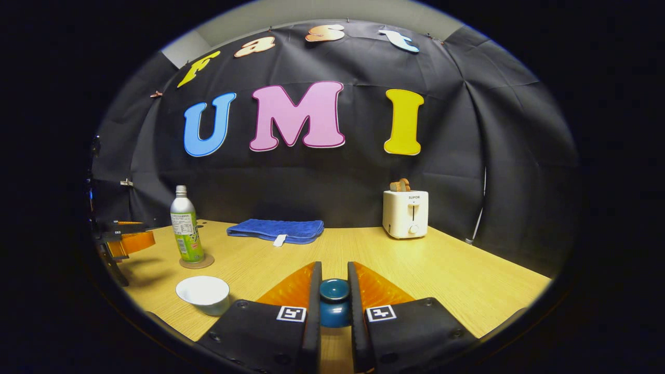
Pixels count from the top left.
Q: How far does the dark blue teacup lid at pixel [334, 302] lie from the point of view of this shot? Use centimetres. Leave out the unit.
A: 8.0
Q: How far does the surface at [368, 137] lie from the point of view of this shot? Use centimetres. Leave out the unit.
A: 61.3
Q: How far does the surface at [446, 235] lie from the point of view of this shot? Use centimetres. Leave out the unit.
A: 46.9
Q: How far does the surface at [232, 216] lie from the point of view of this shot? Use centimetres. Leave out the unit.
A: 70.2
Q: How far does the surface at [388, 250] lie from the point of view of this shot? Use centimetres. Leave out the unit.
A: 42.9
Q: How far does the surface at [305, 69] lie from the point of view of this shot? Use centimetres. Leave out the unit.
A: 52.8
